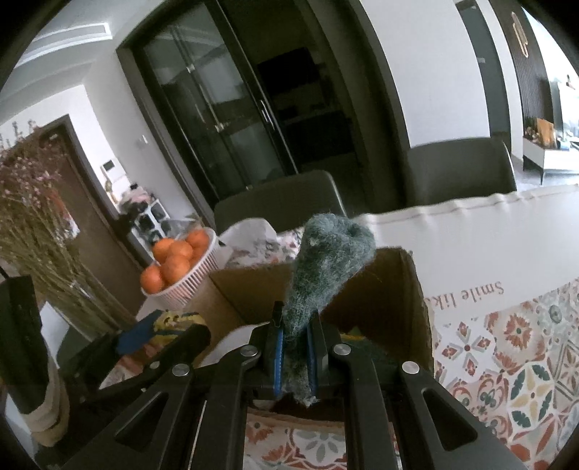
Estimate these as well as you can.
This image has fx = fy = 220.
the surface at [241, 186] depth from viewpoint = 157 cm.
viewer distance to the surface at [181, 156] = 144 cm.
the surface at [187, 80] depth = 106 cm.
nearer item, the surface at [444, 290] vs the surface at [451, 175] = The surface at [444, 290].
